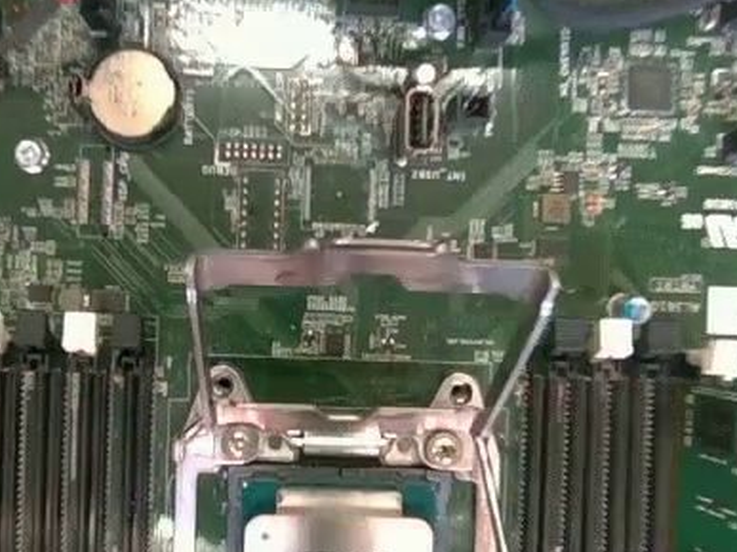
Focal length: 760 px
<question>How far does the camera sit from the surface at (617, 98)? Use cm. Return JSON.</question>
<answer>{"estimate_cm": 19}</answer>
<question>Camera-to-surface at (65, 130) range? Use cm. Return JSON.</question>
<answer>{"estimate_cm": 17}</answer>
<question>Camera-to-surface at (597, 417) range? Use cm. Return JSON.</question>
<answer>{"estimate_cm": 18}</answer>
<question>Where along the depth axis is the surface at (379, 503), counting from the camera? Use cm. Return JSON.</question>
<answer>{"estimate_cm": 17}</answer>
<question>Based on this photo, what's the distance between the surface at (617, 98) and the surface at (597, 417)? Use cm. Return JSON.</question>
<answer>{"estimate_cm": 8}</answer>
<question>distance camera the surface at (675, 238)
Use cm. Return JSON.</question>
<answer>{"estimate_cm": 19}</answer>
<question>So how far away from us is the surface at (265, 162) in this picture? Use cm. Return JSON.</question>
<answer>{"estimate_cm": 18}</answer>
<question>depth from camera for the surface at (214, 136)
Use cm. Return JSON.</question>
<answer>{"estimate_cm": 18}</answer>
